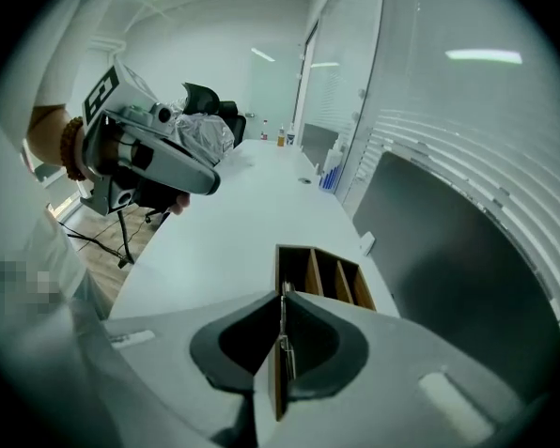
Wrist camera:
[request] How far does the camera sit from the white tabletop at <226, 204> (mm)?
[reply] 437 millimetres
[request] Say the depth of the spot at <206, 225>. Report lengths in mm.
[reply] 354 millimetres
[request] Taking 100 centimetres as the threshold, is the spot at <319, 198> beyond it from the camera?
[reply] No
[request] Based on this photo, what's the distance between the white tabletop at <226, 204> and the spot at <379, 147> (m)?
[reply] 0.493 metres
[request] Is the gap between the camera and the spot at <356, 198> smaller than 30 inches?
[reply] Yes
